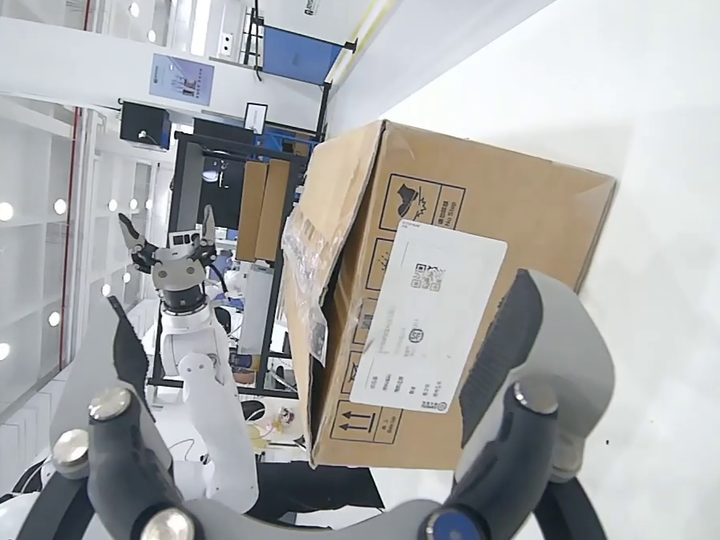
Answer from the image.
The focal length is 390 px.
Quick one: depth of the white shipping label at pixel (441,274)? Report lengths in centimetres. 24.2 cm
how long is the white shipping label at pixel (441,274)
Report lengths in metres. 0.126 m
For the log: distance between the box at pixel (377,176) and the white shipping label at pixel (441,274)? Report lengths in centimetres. 7.3 cm
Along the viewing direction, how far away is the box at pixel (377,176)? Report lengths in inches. 8.8 in
